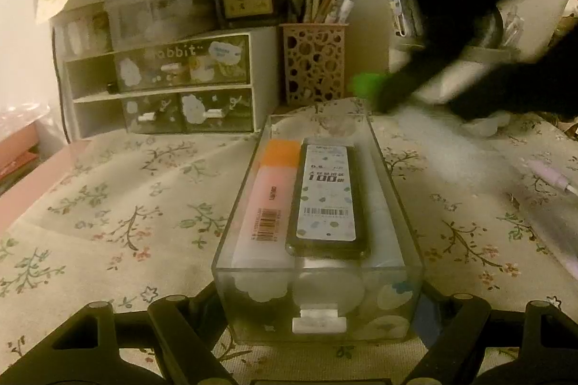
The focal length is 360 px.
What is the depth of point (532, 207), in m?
0.22
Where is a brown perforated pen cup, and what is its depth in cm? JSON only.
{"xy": [315, 57], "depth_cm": 37.3}
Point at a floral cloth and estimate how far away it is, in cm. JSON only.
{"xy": [127, 231], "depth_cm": 19.3}
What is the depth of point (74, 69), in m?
0.30
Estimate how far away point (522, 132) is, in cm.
33.9
